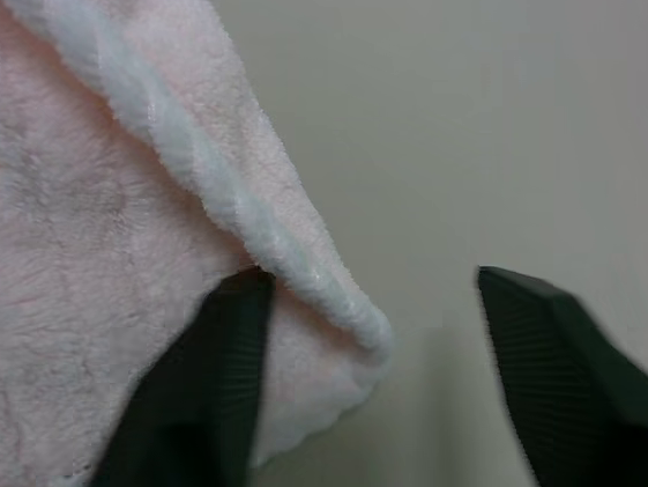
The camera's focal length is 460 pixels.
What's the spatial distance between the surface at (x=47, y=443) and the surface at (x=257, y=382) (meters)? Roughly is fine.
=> 0.04m
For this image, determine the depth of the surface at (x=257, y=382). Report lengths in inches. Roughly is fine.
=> 3in
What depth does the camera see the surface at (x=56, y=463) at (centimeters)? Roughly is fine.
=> 8cm
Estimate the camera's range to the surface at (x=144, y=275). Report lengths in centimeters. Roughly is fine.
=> 9cm
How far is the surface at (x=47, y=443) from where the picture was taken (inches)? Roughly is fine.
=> 3in
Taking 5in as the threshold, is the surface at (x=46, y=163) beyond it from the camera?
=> No
